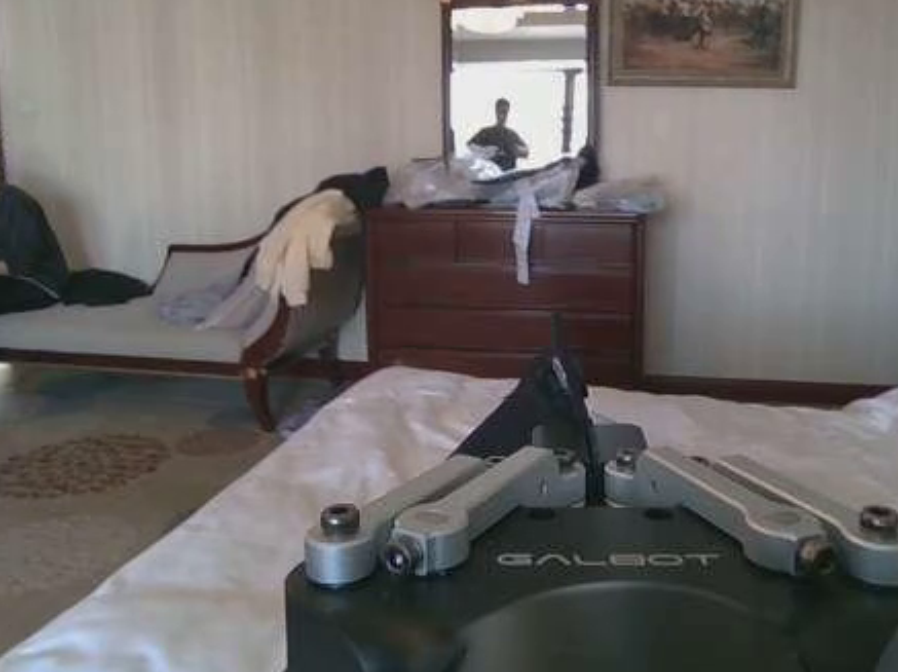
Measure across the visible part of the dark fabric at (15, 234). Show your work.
True span ≈ 30.9 cm
Endpoints: (4, 263), (31, 198)
Apparent span = √((31 - 4)² + (263 - 198)²) = 70 px
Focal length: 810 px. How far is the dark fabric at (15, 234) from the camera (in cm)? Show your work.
Distance from the camera = focal length · true span / apparent span = 810 · 30.9 / 70 = 357.6 cm
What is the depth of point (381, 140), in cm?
382.2
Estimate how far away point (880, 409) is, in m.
1.653
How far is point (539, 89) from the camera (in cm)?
361.0
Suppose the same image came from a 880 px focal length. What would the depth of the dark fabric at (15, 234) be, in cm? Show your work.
Distance from the camera = focal length · true span / apparent span = 880 · 30.9 / 70 = 388.5 cm
